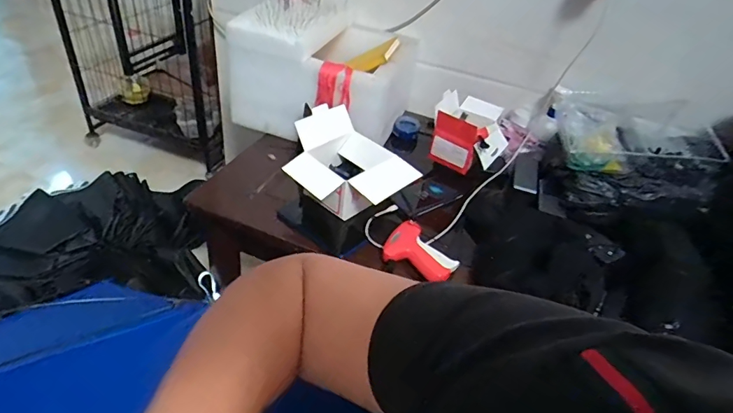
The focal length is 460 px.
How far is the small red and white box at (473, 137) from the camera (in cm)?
100.4
